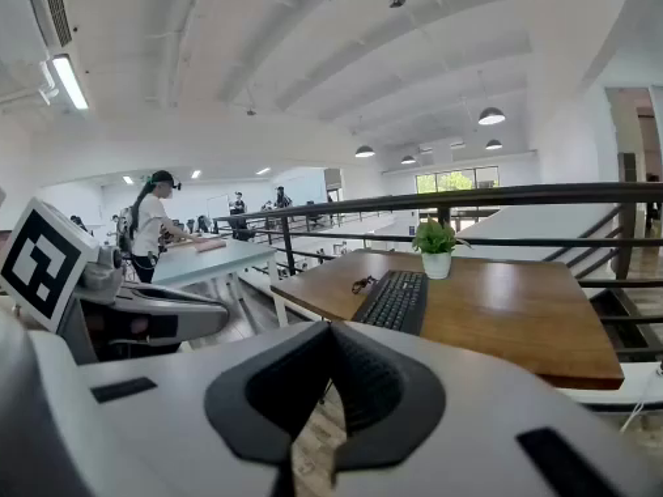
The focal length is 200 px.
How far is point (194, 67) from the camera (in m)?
2.303
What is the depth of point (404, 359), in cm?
6.2
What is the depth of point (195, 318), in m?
0.131
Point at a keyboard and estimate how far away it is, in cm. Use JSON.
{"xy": [395, 301], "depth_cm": 49.3}
